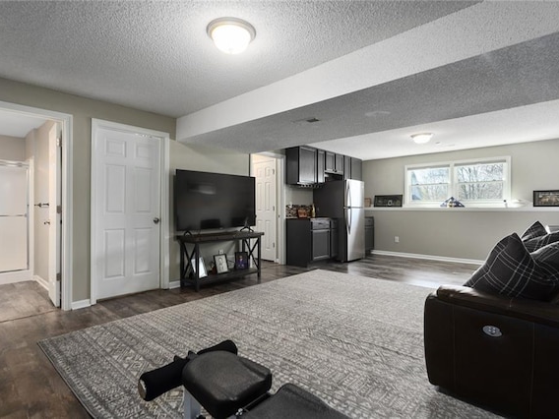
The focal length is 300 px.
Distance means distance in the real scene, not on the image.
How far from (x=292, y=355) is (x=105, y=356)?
138 centimetres

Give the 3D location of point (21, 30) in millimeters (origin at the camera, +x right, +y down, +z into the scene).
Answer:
(-1864, -1290, 2165)

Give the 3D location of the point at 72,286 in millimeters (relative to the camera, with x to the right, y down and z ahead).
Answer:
(-2318, 864, 3354)

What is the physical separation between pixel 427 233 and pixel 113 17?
657 centimetres

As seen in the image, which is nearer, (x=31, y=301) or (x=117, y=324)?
(x=117, y=324)

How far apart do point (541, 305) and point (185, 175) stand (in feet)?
12.7

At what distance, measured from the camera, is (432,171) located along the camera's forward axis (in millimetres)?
6667

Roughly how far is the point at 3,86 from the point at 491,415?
15.3 ft

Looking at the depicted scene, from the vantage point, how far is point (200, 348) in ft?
7.56

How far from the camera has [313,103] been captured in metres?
2.73

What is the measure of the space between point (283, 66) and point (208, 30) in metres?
0.78

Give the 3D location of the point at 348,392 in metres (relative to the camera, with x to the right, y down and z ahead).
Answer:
(0.41, 1.08, 1.75)

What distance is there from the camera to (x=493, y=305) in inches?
60.2

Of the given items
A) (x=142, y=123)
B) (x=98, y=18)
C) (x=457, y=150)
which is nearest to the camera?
(x=98, y=18)

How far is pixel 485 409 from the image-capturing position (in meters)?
1.60

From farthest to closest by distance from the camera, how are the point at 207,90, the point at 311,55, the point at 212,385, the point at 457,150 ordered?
1. the point at 457,150
2. the point at 207,90
3. the point at 311,55
4. the point at 212,385

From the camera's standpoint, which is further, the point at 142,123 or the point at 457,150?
the point at 457,150

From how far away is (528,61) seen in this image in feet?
6.48

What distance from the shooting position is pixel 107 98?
11.6 ft

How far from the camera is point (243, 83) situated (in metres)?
3.06

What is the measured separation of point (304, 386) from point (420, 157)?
6260 mm

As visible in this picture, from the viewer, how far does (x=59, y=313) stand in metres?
3.21
